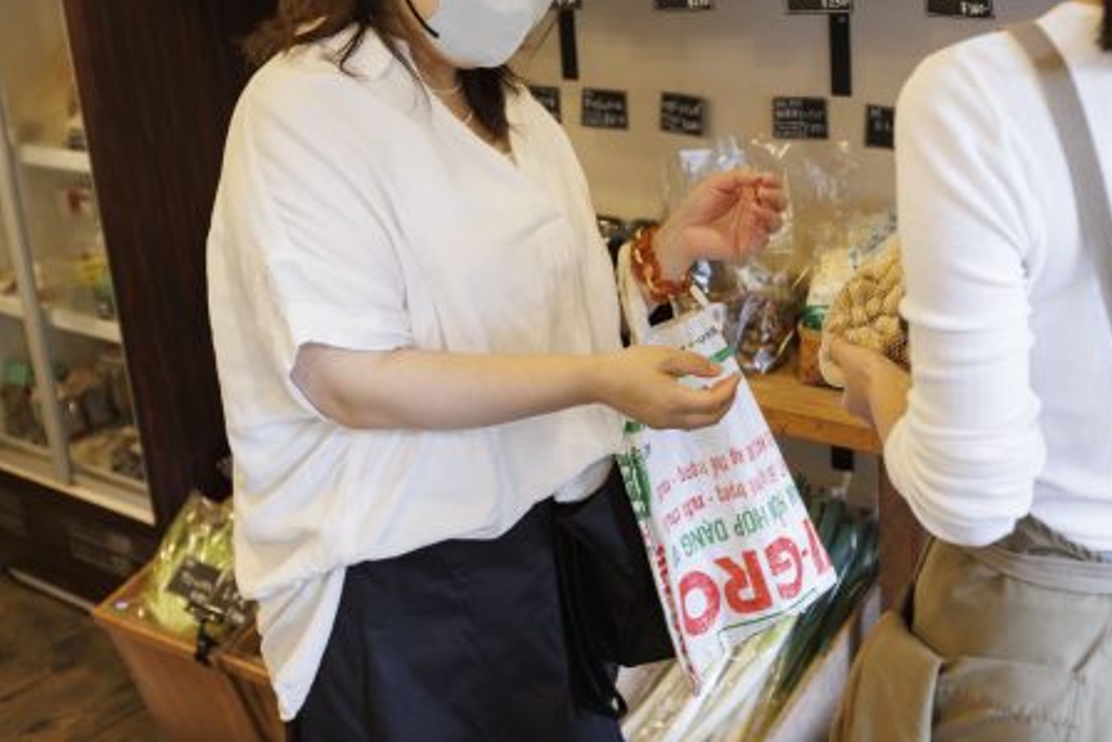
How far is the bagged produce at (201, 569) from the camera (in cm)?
248.6
